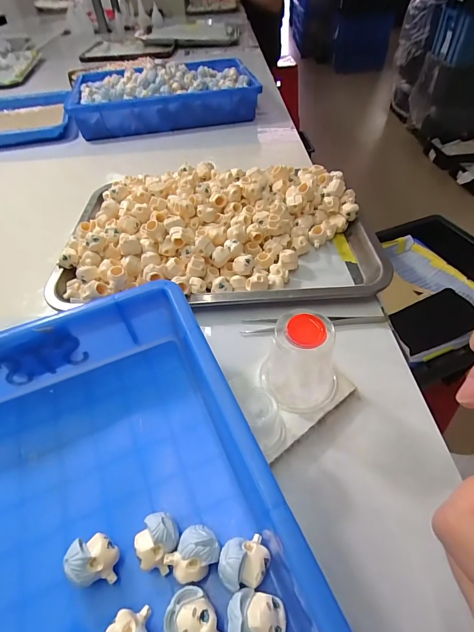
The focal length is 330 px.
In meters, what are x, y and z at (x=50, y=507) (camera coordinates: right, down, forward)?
(-0.122, 0.125, 0.219)

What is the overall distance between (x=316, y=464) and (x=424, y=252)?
57.7cm

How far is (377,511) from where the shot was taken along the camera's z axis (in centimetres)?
21.0

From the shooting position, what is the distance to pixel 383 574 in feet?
0.618

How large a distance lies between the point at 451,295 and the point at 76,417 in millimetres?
575

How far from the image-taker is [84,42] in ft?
4.120

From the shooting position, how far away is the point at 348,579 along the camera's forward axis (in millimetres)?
188

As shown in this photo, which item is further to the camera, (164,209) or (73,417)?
(164,209)

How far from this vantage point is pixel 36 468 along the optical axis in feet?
0.778

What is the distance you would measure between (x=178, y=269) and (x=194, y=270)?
1.6 cm

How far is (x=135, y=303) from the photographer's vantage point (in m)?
0.267

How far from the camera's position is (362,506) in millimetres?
212

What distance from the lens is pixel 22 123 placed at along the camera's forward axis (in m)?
0.760

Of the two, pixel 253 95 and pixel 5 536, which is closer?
pixel 5 536

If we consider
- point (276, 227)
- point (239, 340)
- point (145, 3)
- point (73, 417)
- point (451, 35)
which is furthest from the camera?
point (451, 35)

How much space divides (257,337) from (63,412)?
17.3cm

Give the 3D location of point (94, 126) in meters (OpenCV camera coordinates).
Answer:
(-0.266, -0.354, 0.625)

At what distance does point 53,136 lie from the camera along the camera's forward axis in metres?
0.643

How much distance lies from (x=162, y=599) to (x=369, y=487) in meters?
0.140

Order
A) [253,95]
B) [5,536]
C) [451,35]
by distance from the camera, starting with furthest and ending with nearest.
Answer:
[451,35]
[253,95]
[5,536]

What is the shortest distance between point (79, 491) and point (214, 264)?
22.5 centimetres

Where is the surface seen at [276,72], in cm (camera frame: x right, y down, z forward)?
(22.5, -139.0, 190.7)
